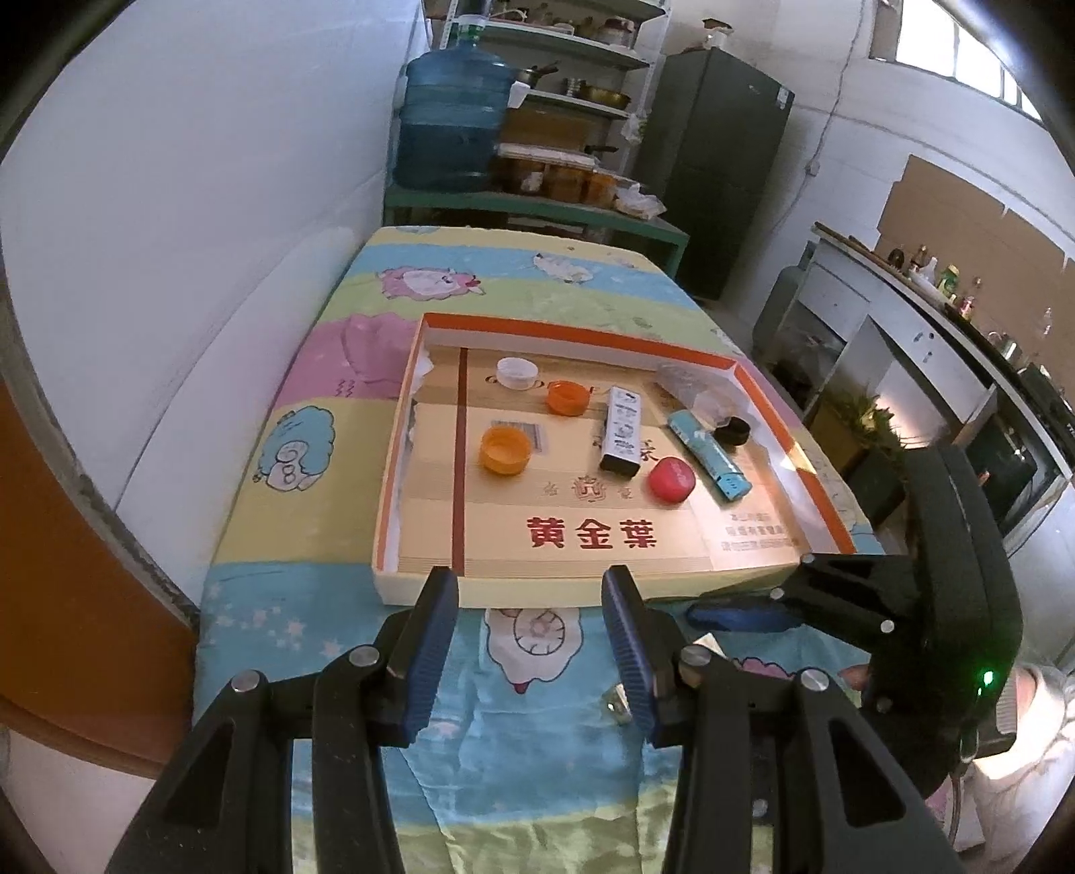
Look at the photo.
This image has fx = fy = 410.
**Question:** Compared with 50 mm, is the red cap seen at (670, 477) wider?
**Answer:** No.

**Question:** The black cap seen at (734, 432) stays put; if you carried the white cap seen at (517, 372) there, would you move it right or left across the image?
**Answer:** right

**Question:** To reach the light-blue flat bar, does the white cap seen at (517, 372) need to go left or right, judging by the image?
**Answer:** right

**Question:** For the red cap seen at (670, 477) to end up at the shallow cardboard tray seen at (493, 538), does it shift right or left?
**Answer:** left

